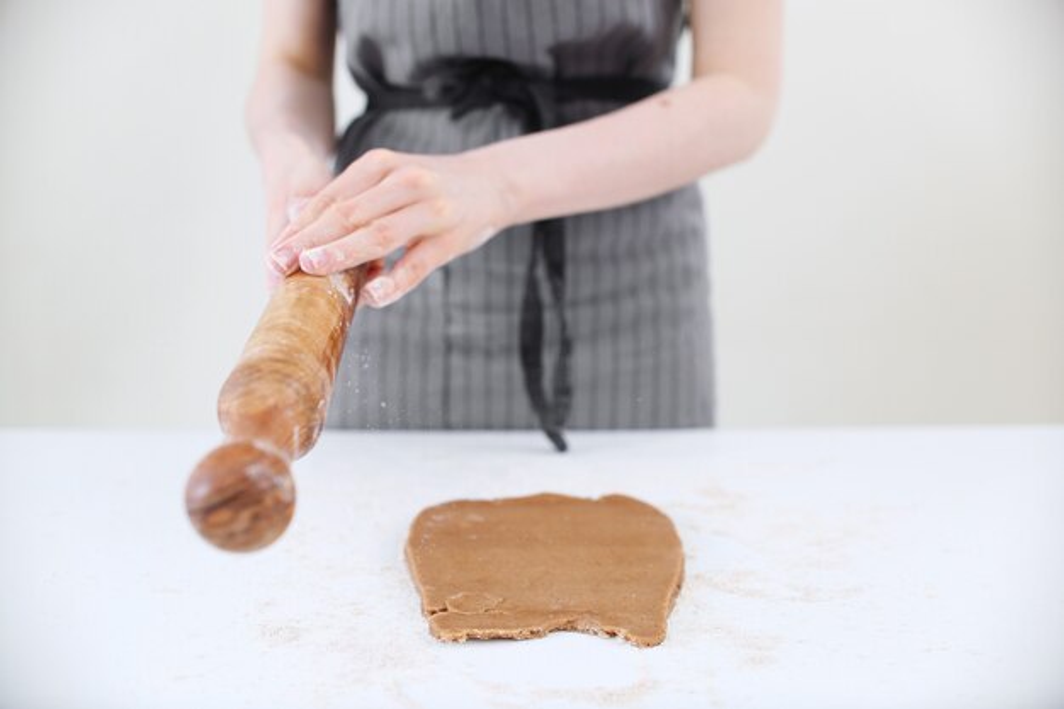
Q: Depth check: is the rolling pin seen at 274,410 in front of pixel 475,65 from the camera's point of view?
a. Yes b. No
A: a
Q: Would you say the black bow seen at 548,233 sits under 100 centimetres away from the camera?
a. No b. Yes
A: a
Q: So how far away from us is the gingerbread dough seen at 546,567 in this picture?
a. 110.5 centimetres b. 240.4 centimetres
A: a
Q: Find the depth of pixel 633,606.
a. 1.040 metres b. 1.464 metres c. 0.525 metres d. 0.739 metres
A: a
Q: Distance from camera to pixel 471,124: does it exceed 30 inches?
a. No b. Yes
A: b
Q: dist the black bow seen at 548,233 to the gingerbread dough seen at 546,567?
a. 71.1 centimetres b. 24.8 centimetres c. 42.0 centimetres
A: c
